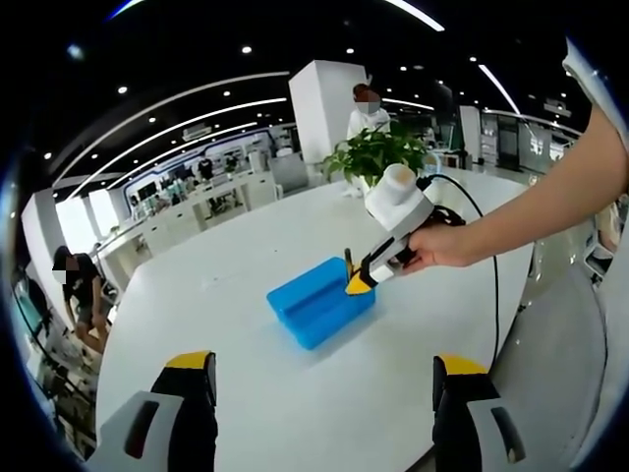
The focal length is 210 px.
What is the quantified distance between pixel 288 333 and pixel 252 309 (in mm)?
114

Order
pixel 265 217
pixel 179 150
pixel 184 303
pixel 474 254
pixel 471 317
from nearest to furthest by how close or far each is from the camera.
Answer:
pixel 474 254 → pixel 471 317 → pixel 184 303 → pixel 265 217 → pixel 179 150

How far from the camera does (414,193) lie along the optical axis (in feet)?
0.699

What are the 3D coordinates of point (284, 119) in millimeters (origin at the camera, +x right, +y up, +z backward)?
(-1135, 3702, -4647)

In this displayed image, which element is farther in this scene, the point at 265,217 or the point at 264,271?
the point at 265,217

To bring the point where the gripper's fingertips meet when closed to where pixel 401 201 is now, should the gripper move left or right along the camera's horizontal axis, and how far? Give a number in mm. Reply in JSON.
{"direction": "right", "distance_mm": 81}

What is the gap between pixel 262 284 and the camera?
475 mm

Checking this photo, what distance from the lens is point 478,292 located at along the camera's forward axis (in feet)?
1.071

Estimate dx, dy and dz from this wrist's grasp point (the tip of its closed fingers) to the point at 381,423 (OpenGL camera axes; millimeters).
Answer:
(65, -147, -72)

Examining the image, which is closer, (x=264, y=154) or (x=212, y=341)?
(x=212, y=341)

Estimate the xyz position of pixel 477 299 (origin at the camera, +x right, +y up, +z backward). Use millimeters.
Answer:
(287, -82, -314)

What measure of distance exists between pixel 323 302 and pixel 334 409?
0.681ft

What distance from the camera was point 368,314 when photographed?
35.0 cm

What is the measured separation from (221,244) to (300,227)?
1.055 ft

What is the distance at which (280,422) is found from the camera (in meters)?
0.205

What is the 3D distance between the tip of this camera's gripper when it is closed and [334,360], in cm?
19.4

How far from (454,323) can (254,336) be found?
35.4cm

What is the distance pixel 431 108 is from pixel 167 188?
7.416m

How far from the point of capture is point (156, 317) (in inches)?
16.34

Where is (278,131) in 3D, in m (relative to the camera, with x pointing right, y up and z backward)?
(-1.292, 3.377, -4.765)

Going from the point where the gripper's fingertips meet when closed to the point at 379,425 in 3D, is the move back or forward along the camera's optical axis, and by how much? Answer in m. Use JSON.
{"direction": "forward", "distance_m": 0.070}

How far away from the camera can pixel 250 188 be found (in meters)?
2.462

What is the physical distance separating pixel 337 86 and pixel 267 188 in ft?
6.189

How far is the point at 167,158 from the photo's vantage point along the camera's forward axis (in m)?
3.691

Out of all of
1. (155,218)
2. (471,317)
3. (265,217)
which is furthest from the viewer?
(155,218)

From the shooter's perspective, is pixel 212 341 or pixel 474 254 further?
pixel 212 341

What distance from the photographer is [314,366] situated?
0.915ft
